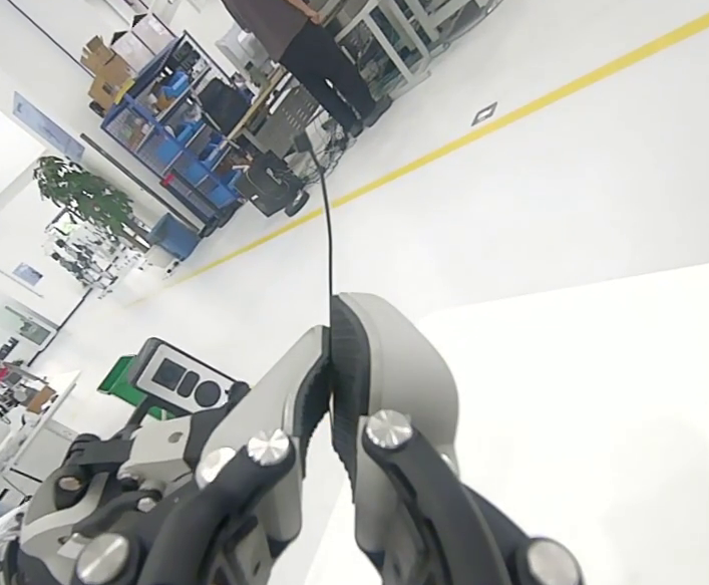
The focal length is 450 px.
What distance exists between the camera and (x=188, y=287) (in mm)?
4436

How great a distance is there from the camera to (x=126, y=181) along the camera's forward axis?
4.884m

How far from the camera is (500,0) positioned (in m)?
3.469

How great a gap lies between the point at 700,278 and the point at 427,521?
0.363 metres

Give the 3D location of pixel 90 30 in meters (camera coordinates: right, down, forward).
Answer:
(-2.661, -2.600, 4.505)

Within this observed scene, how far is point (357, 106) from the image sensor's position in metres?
3.624

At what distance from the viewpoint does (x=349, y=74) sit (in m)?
3.478

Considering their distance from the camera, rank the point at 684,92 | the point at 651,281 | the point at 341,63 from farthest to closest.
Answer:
the point at 341,63 → the point at 684,92 → the point at 651,281

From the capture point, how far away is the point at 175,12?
5266 millimetres

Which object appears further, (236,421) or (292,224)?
(292,224)

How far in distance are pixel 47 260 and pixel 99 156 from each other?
2.270 metres

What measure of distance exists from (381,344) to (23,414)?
2771 mm

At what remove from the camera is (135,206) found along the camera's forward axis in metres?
5.271

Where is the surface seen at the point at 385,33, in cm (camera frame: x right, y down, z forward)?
(22.8, -203.4, 371.3)

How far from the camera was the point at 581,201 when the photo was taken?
162.8cm

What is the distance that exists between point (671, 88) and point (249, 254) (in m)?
2.925

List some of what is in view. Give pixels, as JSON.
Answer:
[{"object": "zip tie", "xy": [328, 228]}]

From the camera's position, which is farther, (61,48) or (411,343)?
(61,48)
